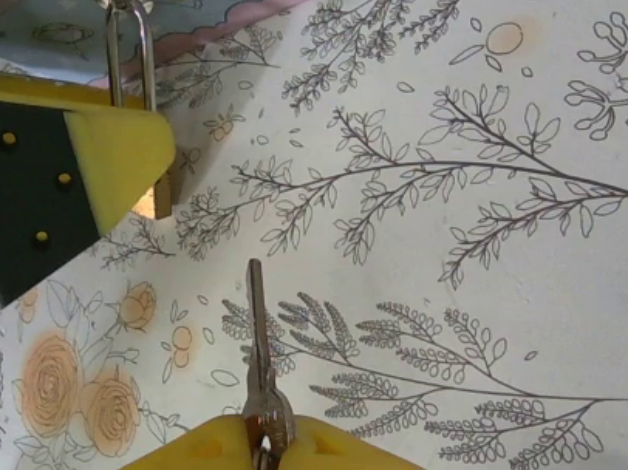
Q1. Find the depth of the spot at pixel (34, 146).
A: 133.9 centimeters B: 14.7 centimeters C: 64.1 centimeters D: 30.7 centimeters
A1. B

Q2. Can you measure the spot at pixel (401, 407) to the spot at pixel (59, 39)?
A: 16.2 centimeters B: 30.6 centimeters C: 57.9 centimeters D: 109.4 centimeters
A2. A

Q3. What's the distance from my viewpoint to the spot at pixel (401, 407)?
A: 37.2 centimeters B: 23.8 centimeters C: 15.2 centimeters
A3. C

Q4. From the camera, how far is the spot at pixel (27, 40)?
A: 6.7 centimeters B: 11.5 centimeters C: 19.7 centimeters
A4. C

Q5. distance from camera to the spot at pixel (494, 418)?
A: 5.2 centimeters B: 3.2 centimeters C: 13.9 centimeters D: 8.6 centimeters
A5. C

